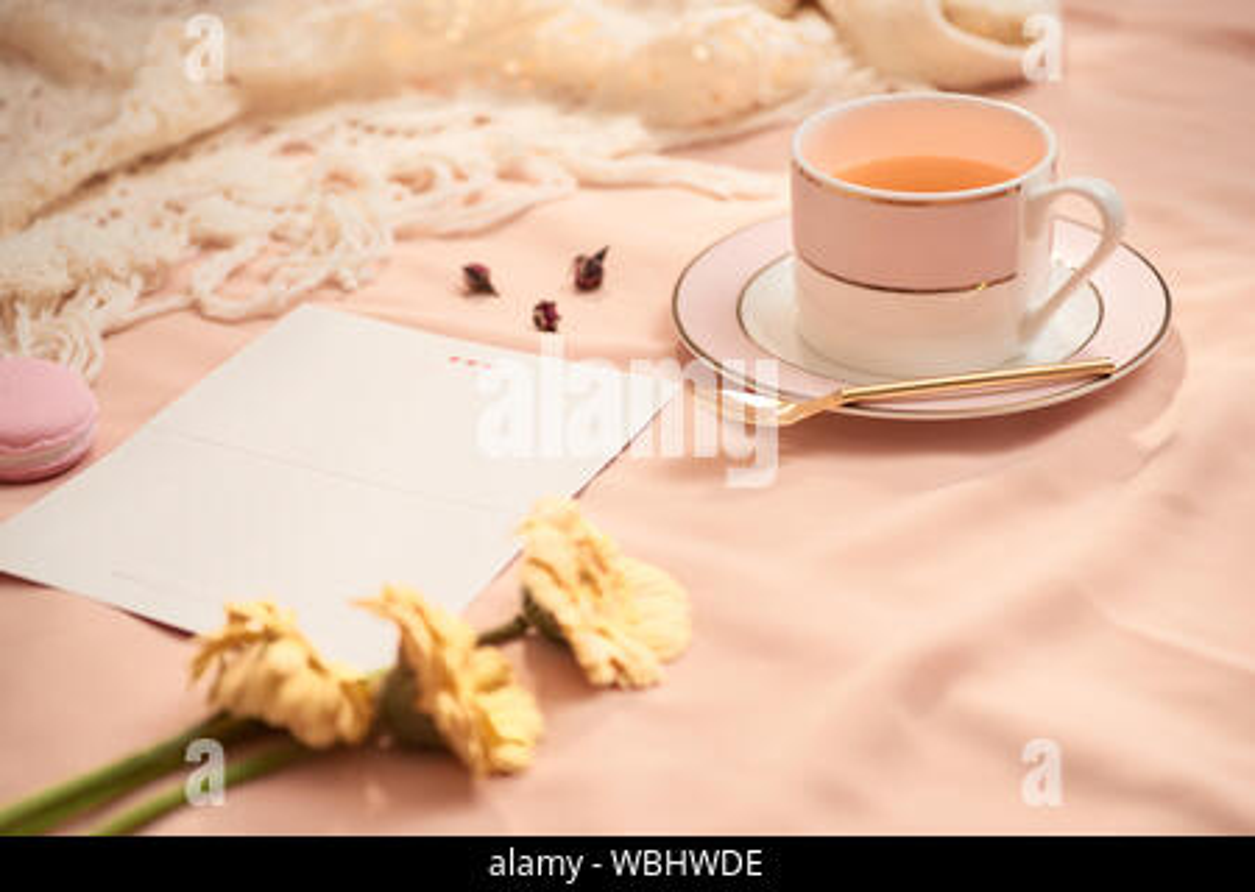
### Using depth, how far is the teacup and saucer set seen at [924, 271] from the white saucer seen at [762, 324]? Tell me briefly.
Roughly 6.7cm in a straight line.

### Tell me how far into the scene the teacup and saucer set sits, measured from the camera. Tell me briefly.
Approximately 63.0cm.

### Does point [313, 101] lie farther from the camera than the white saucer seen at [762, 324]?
Yes.

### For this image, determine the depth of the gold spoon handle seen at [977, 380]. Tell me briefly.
63.6cm.

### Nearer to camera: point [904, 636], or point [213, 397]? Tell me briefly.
Looks like point [904, 636].

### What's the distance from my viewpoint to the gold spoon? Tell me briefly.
Depth: 63.3cm.

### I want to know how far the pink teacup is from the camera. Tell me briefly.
62.4cm from the camera.

